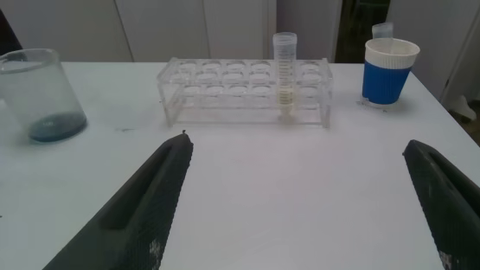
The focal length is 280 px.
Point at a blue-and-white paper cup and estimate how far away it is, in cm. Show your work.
Location: (387, 48)
Edge pixels: (388, 105), (393, 38)
Size in pixels = sqrt((393 - 388)**2 + (105 - 38)**2) = 67 px
Real size ~ 10.4 cm
Distance from the camera = focal length * real size / size in pixels = 280 * 10.4 / 67 = 43.5 cm
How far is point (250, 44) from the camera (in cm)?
112.6
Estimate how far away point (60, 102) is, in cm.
36.7
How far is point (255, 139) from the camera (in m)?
0.39
